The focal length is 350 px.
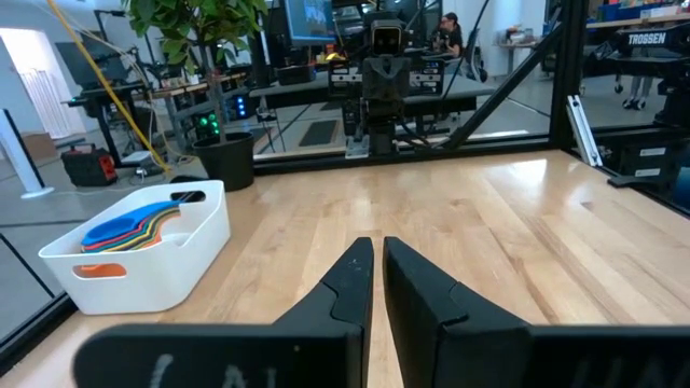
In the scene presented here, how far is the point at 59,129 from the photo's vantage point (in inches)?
188.74

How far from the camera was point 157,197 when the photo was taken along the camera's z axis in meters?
0.521

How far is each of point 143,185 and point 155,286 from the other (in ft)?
13.127

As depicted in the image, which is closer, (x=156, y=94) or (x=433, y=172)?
(x=433, y=172)

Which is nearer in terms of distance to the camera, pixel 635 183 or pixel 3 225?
pixel 635 183

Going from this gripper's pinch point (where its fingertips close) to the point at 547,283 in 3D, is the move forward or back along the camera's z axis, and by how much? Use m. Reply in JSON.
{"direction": "forward", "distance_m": 0.239}

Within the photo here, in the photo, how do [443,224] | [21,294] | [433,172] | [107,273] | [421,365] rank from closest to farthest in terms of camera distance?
[421,365] < [107,273] < [443,224] < [433,172] < [21,294]

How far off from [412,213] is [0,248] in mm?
3648

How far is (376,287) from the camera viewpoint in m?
0.378

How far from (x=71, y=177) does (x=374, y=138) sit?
4.655 meters

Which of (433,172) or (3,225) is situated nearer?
(433,172)

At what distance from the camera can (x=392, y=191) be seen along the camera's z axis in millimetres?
615

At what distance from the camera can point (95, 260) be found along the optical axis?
346 mm

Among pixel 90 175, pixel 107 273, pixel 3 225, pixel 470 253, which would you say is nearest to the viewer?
pixel 107 273

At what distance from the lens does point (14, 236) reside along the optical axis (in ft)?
9.700

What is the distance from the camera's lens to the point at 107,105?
4134mm

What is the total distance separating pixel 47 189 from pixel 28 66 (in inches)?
69.35

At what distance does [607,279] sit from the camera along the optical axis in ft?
1.127

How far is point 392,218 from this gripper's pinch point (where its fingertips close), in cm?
41.7

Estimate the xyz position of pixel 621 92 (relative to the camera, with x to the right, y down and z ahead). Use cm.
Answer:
(430.6, -165.7, 542.6)

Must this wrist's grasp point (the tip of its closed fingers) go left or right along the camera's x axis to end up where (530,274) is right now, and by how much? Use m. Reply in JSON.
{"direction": "right", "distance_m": 0.183}

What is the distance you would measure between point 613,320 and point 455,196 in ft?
0.965

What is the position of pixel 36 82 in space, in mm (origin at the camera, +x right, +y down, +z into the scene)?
(-4106, -1516, 4550)

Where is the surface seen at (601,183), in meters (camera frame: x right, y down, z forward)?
(0.402, -0.022, 0.548)

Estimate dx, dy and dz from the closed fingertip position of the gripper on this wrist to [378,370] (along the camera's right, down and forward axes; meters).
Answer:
(0.015, 0.120, 0.170)

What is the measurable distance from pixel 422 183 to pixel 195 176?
462 mm

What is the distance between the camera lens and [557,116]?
70.1cm
